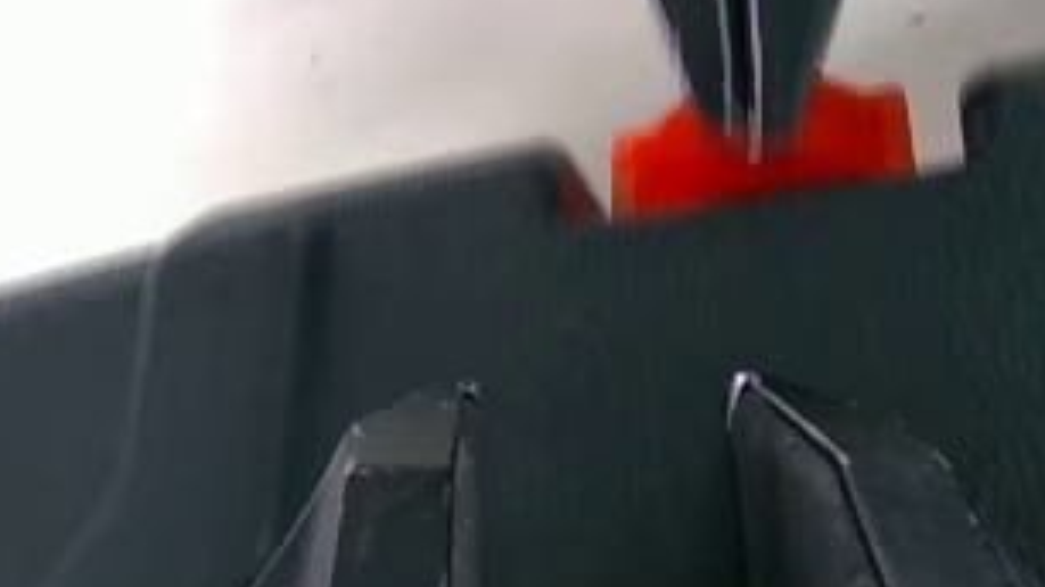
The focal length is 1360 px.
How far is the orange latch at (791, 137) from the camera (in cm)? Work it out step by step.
Actual size ≈ 2.6 cm
Edge pixels: (612, 168), (908, 117)
Apparent size = √((908 − 612)² + (168 − 117)²) = 300 px
Distance from the camera = focal length × actual size / apparent size = 1360 × 2.6 / 300 = 11.8 cm
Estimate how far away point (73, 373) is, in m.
0.127
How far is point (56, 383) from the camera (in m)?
0.127
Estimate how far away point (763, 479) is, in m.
0.093
